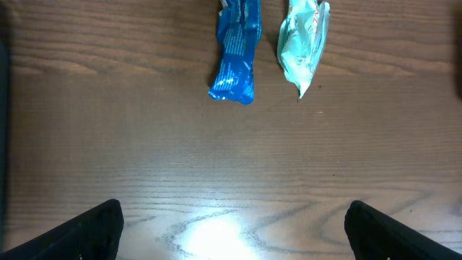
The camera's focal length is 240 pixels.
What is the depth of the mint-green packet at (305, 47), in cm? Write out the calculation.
Actual size ≈ 5.7 cm
Opposite edges: (278, 43), (322, 51)
Size in pixels = √((322 − 278)² + (51 − 43)²) = 45 px
Distance = focal length × actual size / size in pixels = 240 × 5.7 / 45 = 30.4 cm
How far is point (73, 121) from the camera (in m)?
0.28
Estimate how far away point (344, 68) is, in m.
0.33
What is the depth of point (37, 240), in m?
0.06
